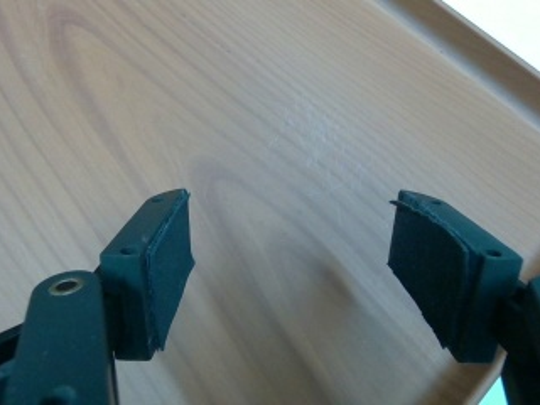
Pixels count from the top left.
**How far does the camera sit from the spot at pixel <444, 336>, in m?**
Approximately 0.081 m.

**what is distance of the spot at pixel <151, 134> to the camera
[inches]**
Approximately 5.5 in.

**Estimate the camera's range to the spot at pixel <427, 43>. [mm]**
Approximately 161 mm.

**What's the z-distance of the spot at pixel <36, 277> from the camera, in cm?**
Approximately 11.9 cm.

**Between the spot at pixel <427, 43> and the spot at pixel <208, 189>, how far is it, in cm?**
Approximately 11.5 cm.

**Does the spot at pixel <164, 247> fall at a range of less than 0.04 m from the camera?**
No.

